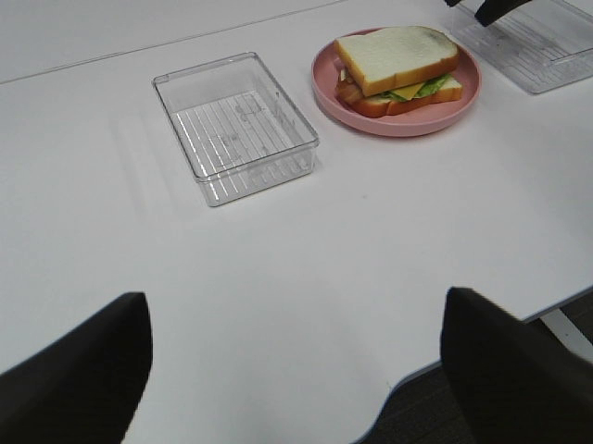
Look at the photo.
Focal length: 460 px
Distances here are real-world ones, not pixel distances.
straight-line distance pixel column 178, row 116 to pixel column 222, row 74: 77 mm
pixel column 222, row 74 vs pixel column 328, row 314 depth delta: 185 mm
pixel column 302, row 99 vs pixel column 25, row 397 nearer: pixel column 25, row 397
Euclidean distance pixel column 25, row 397 to pixel column 328, row 314: 335 mm
Distance (pixel column 555, row 88, pixel column 382, row 139): 245 mm
